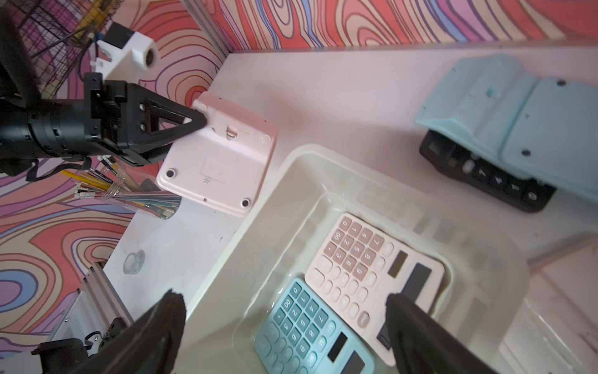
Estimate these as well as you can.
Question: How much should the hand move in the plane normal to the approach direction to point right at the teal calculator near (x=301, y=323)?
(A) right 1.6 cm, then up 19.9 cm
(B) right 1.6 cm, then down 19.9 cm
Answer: B

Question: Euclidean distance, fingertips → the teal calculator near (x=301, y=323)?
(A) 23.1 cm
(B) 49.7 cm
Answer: A

